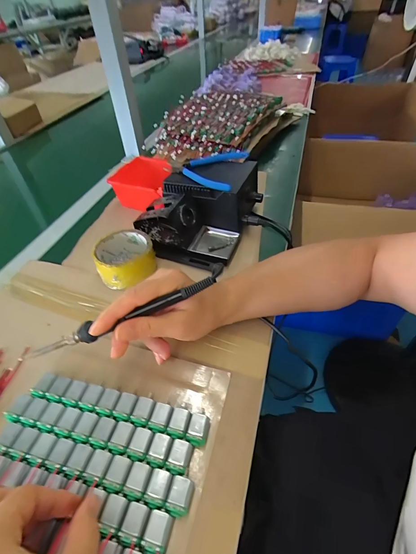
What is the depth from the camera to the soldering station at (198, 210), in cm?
49.1
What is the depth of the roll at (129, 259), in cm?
43.4
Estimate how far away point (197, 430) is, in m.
0.273
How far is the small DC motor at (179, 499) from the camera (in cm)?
24.7
